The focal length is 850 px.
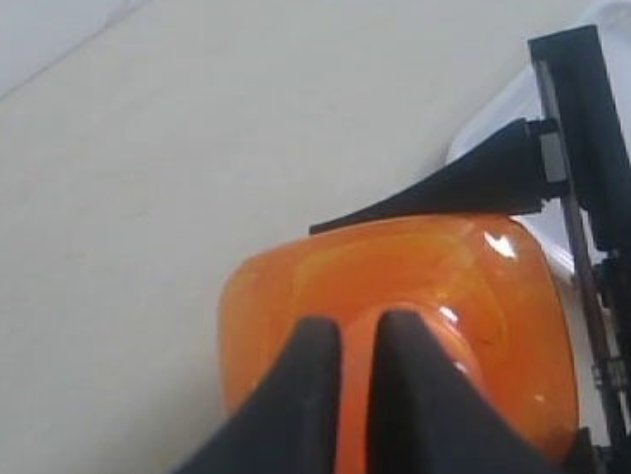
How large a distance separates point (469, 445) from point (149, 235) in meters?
0.399

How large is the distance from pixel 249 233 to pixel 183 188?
4.7 centimetres

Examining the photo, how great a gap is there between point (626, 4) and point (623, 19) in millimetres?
12

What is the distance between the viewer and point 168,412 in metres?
0.423

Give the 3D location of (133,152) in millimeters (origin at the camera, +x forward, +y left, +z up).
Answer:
(491, 104, 49)

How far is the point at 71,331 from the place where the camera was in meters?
0.441

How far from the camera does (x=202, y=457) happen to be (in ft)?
0.262

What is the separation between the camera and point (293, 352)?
10.2cm

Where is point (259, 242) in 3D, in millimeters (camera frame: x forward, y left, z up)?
(463, 30, -3)

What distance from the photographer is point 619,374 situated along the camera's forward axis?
0.213 m

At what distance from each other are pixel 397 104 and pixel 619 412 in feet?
1.028

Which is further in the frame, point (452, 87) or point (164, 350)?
point (452, 87)

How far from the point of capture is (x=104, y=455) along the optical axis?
41.4cm

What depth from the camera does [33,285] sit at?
1.485ft

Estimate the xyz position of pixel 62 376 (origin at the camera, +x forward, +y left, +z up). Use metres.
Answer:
(0.431, 0.123, -0.068)

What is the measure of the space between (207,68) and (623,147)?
13.80 inches

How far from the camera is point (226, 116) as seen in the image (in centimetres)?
50.3

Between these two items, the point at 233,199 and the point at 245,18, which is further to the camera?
the point at 245,18

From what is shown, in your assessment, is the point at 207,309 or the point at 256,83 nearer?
the point at 207,309

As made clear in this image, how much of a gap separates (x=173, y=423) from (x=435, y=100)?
0.771 ft

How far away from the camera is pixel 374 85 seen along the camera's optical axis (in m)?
0.511
